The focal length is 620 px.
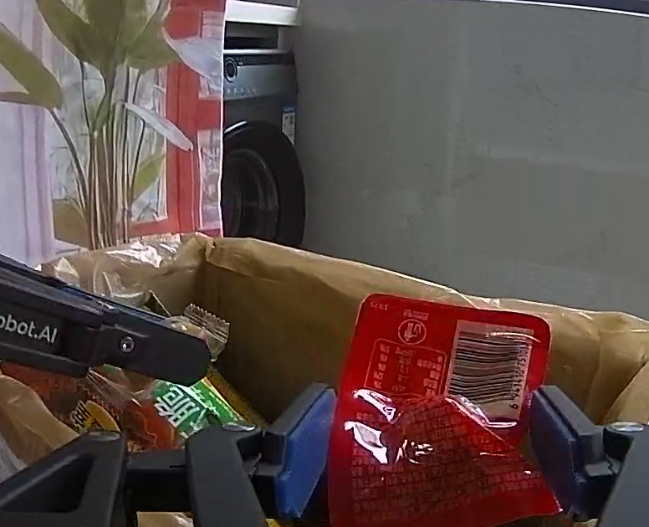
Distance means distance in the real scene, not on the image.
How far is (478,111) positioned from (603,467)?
1355 millimetres

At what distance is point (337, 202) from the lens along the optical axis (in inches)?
62.54

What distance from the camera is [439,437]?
0.13 m

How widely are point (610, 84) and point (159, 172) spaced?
3.127 feet

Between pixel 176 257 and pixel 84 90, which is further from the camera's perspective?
pixel 84 90

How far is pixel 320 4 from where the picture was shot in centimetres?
146.9

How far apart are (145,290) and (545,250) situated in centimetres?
118.2

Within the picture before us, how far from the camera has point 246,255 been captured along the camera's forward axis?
1.266 ft

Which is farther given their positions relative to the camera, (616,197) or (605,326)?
(616,197)

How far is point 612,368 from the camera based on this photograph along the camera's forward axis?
256 millimetres

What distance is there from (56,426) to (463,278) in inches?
54.33

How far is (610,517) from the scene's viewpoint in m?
0.06

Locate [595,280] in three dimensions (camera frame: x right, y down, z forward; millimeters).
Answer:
(619, 42, 1336)

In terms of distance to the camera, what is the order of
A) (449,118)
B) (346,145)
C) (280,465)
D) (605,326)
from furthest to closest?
(346,145), (449,118), (605,326), (280,465)

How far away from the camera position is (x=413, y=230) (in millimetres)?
1514

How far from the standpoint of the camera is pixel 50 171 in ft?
2.19

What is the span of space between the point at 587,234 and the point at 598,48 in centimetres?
42.2

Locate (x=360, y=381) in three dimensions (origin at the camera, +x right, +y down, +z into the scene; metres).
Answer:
(0.008, 0.027, 0.144)

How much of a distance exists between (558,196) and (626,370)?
3.803ft

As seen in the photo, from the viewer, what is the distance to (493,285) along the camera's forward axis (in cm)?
145.9

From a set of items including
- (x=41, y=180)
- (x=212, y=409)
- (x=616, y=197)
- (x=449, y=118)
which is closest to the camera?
(x=212, y=409)

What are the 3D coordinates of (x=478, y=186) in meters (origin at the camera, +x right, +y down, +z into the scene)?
(0.354, -0.180, 1.405)

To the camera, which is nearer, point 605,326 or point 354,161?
point 605,326
